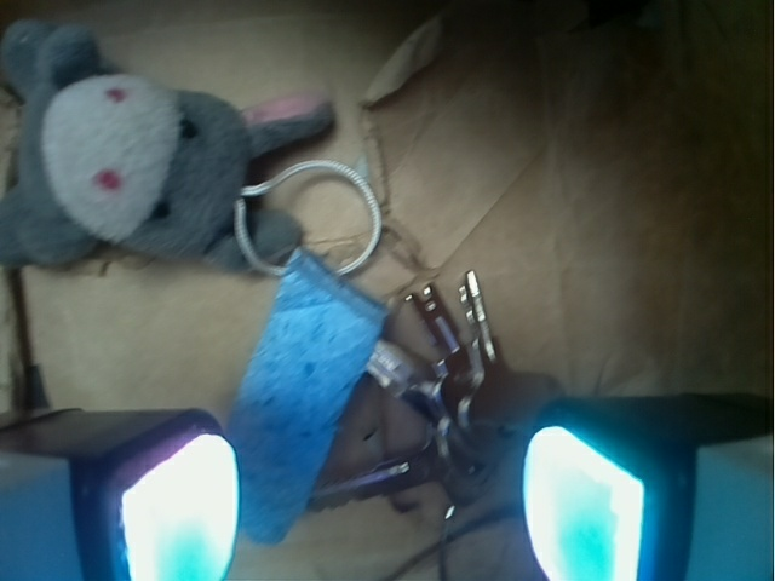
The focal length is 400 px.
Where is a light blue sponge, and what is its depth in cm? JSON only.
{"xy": [304, 393], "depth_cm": 9.5}
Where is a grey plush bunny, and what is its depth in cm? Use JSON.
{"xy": [115, 157], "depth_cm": 7.1}
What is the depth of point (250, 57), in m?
0.108
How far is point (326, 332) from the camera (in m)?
0.095
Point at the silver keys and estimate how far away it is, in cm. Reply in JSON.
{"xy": [446, 358], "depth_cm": 11.8}
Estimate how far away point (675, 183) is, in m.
0.097
